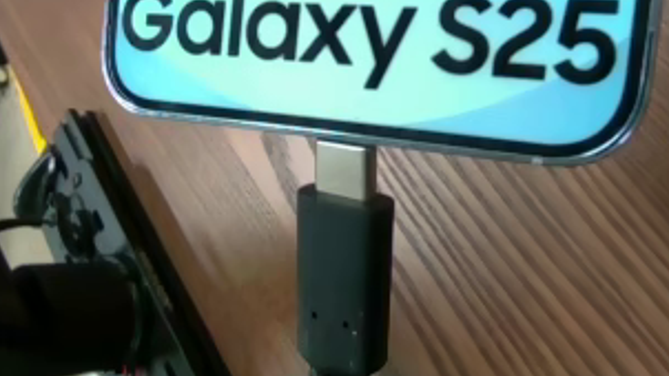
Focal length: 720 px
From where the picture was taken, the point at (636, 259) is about 26.7 centimetres away.
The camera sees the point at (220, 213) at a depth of 41.0 centimetres.
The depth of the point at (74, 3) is 51.2 centimetres.
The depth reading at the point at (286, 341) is 37.5 centimetres.
